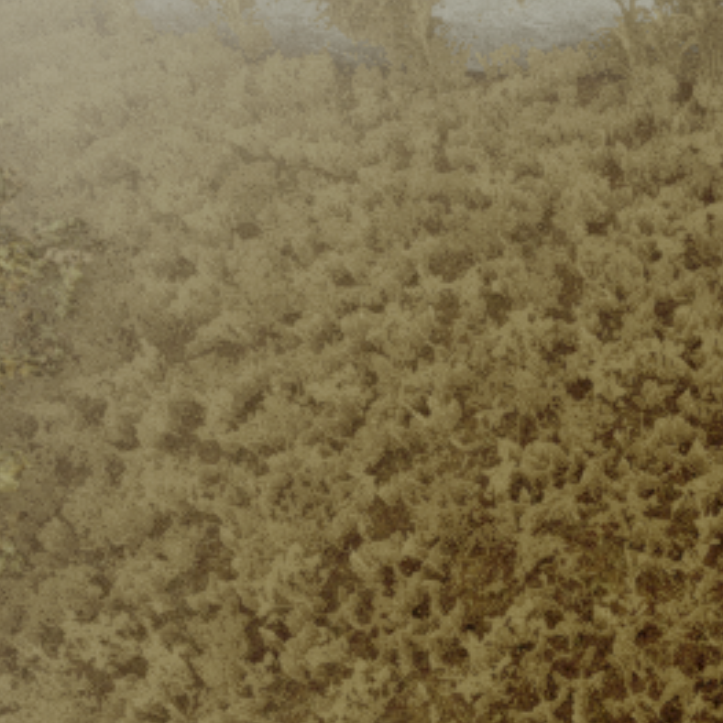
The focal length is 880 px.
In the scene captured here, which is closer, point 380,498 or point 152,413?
point 380,498

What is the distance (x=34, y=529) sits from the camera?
9.30 m

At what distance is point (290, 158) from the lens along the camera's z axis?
36.7 ft

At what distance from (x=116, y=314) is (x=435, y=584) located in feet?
16.6

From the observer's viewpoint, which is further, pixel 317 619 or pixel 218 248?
pixel 218 248

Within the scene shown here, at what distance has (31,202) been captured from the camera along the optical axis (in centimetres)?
1168

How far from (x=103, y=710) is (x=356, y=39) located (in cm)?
870

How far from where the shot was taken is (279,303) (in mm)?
9804

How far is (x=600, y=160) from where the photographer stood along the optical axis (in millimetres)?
9372

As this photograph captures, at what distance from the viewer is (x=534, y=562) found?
7444 millimetres

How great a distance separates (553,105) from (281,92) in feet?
12.3

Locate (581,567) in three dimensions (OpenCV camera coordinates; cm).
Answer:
(186, 171, 730)

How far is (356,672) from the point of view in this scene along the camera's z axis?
23.0 ft

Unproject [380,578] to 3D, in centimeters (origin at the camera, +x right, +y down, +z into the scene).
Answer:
(24, 183, 790)

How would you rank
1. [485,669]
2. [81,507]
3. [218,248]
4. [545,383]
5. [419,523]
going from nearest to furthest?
[485,669] < [419,523] < [545,383] < [81,507] < [218,248]

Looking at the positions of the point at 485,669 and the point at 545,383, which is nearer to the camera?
the point at 485,669

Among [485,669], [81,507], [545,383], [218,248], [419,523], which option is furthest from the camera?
[218,248]

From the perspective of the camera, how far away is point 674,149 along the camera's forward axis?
28.3 feet

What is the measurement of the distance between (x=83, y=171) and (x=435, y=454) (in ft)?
21.8

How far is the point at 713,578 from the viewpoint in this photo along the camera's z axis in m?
6.71

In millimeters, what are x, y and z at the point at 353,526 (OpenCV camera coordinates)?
(10, 1456, 8321)

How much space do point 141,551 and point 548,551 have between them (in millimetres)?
3663

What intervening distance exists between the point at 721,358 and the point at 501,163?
3648 millimetres
